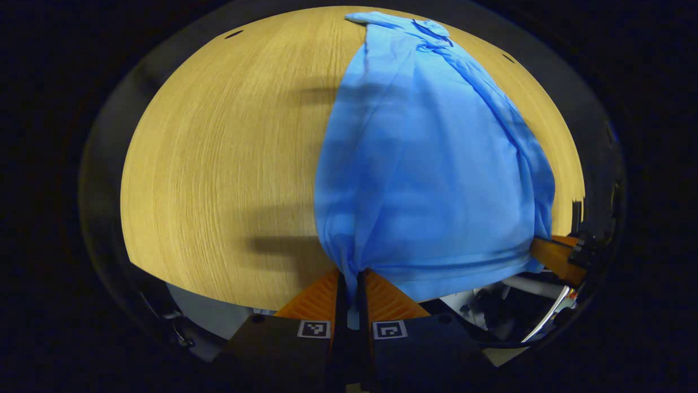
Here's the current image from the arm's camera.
| the pale wood-grain table at 216,162 depth estimate | 5.8 inches |
| the surface at 368,317 z distance from camera | 3.0 inches |
| nearer of the surface at 301,202 and the surface at 323,301 | the surface at 323,301 |
| depth reading for the surface at 322,218 | 5.8 inches |
| the surface at 373,77 observed depth | 6.6 inches |
| the surface at 316,144 depth (from camera) | 6.2 inches |
